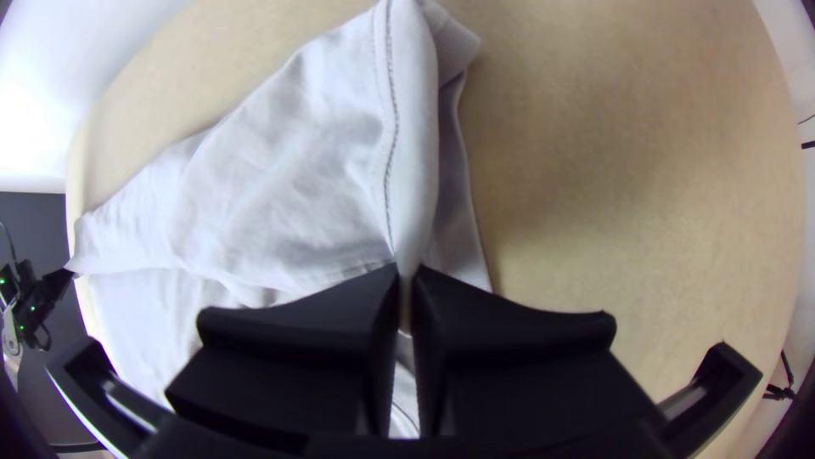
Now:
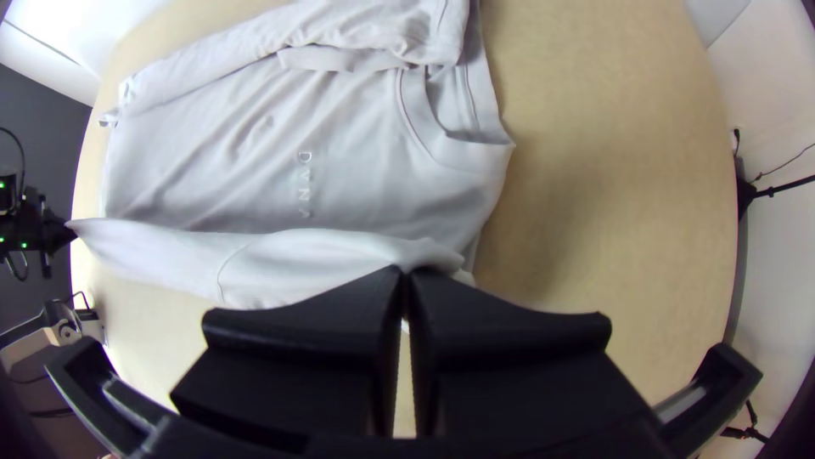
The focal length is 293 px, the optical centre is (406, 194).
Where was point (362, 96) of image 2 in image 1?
hidden
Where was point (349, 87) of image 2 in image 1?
hidden
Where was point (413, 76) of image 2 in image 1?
hidden
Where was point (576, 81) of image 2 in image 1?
[653, 259]
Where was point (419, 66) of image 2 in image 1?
hidden
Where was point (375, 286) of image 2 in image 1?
on the gripper
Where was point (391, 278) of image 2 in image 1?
on the gripper
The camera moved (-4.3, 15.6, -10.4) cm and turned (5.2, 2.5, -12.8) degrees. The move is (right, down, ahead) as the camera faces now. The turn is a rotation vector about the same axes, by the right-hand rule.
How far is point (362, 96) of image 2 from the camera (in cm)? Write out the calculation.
Match in image 1: hidden, so can't triangulate
Depth ≈ 21.3 cm
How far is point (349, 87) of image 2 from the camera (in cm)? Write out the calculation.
Match in image 1: hidden, so can't triangulate
Depth ≈ 21.6 cm
